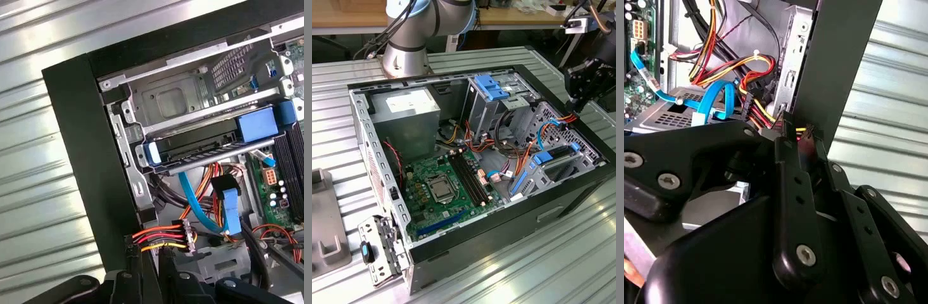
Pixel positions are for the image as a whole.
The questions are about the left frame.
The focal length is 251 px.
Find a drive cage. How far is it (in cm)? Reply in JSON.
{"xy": [177, 100], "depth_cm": 34.3}
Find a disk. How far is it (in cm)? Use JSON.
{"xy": [199, 146], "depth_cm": 19.7}
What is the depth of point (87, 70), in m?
0.18
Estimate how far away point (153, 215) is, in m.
0.19
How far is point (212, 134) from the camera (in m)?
0.20
